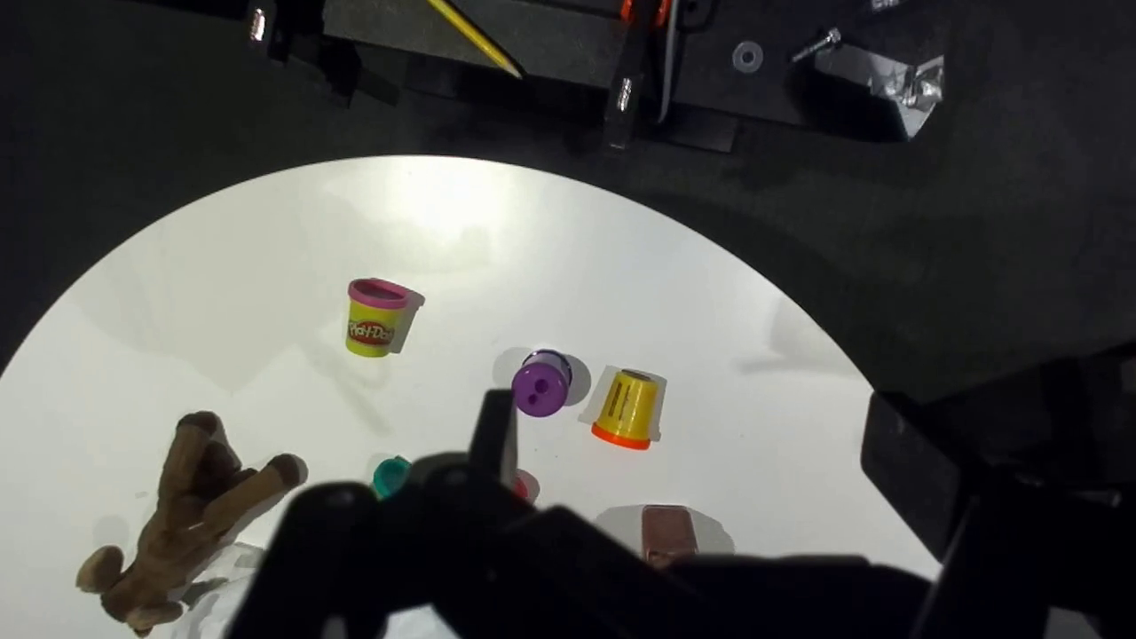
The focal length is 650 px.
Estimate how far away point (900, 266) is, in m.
1.310
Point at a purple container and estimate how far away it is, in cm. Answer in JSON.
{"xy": [541, 389], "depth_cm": 52.4}
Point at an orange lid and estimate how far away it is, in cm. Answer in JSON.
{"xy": [621, 440], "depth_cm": 53.5}
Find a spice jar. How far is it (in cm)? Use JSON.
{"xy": [670, 531], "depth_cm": 52.6}
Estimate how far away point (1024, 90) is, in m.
1.224
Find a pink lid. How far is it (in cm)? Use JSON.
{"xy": [389, 301], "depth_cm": 53.1}
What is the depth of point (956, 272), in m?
1.300
